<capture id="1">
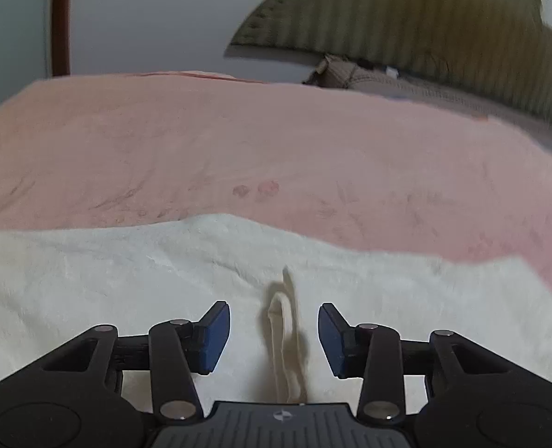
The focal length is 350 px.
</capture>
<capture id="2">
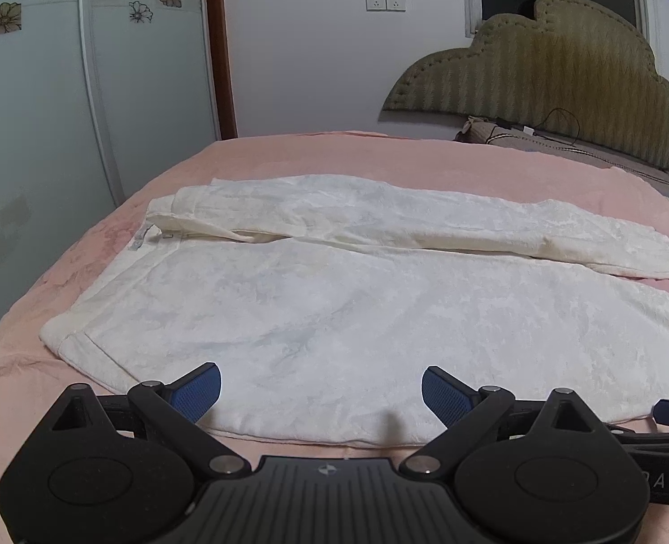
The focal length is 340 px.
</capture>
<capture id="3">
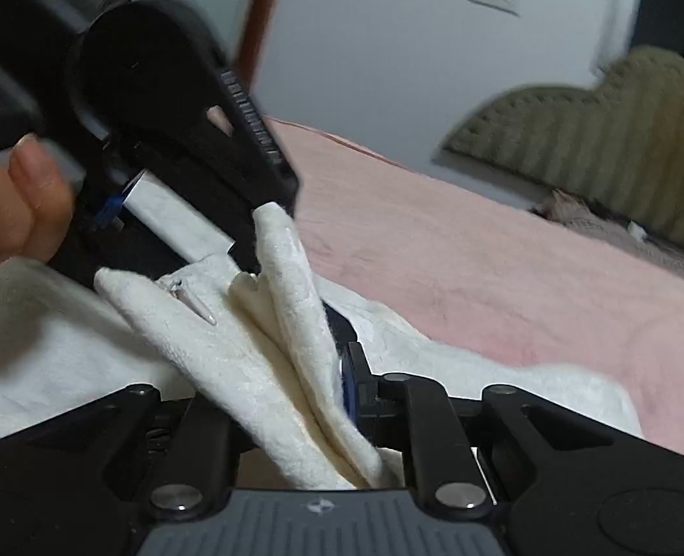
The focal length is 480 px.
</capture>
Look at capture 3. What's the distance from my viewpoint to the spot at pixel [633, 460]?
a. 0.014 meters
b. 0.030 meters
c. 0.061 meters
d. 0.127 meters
c

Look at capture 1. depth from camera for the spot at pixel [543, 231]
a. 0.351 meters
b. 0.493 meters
a

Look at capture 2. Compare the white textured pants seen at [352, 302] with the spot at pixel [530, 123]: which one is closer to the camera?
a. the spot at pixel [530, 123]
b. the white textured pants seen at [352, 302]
b

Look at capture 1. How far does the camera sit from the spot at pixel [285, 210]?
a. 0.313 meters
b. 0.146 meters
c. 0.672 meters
a

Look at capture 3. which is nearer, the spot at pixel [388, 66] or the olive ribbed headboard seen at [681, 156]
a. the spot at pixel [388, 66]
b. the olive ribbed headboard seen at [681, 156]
b

